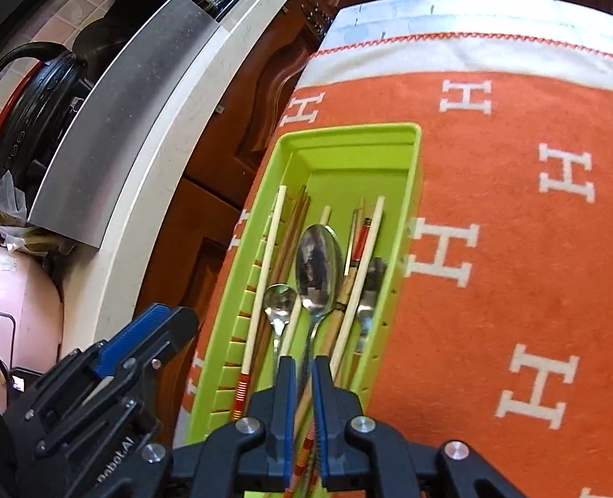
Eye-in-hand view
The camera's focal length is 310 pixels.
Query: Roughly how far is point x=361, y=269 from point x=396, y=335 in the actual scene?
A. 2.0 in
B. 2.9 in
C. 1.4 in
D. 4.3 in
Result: A.
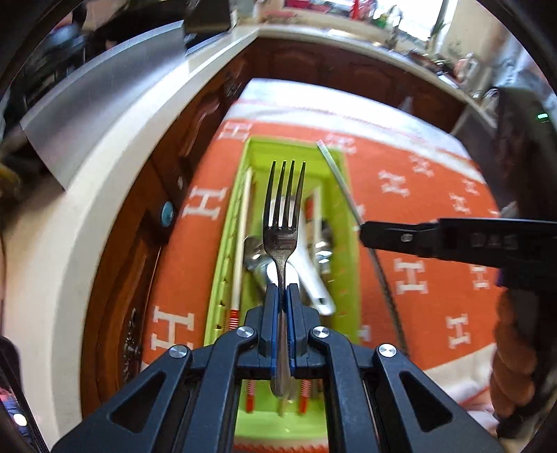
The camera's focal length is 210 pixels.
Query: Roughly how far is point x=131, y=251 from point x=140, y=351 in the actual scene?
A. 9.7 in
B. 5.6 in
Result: B.
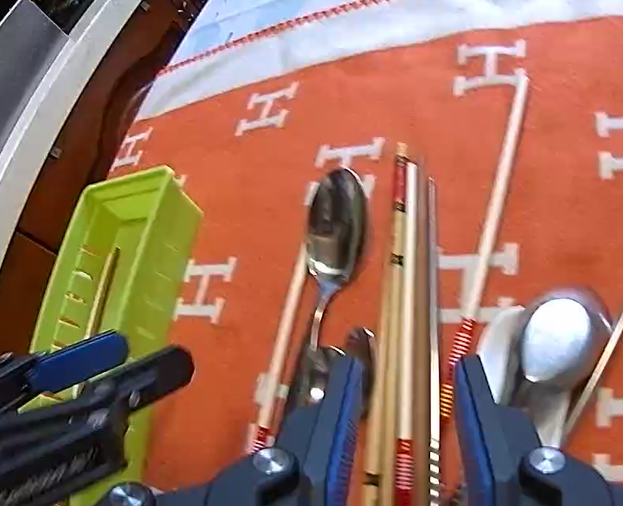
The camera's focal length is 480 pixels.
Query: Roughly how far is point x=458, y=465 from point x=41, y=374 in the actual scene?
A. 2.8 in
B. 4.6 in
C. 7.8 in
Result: C.
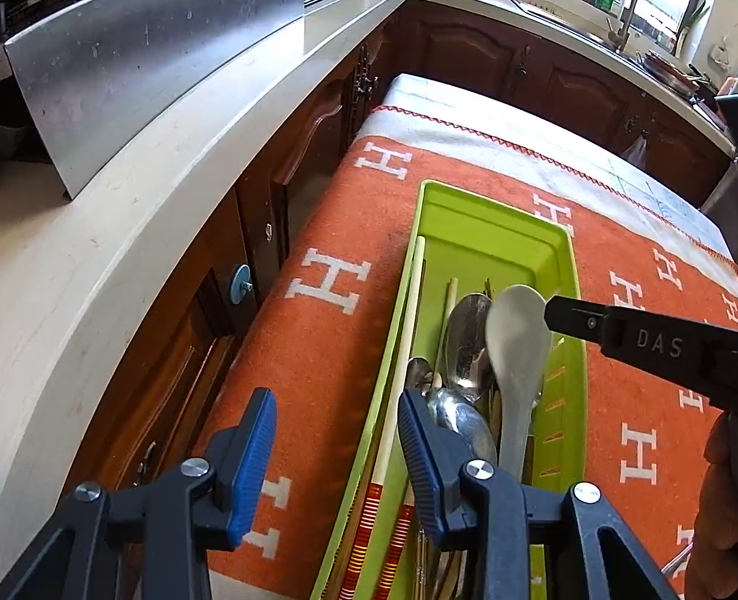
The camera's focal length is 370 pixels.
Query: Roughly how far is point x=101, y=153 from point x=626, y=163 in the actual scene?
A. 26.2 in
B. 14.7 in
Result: A.
